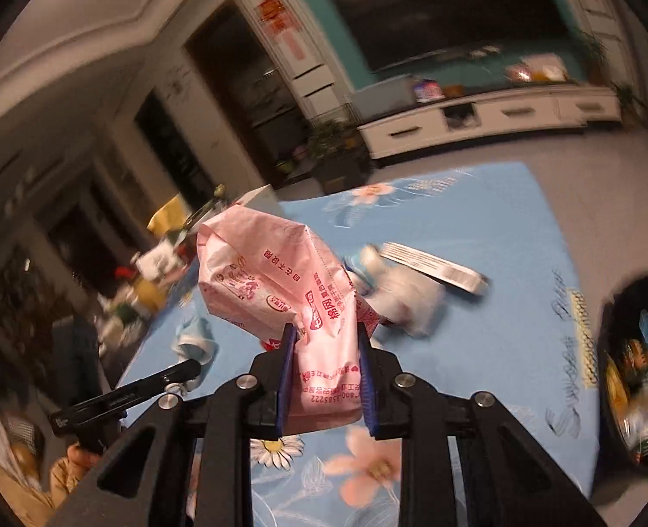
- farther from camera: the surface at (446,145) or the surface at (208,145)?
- The surface at (208,145).
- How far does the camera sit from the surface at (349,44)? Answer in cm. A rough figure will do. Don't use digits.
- One hundred fifty-one centimetres.
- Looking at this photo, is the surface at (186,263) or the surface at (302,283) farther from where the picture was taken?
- The surface at (186,263).
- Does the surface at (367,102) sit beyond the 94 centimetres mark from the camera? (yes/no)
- Yes.
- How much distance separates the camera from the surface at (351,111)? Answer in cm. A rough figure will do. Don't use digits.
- One hundred ninety centimetres.
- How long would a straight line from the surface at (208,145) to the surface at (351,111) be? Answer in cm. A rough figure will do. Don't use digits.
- One hundred ninety centimetres.
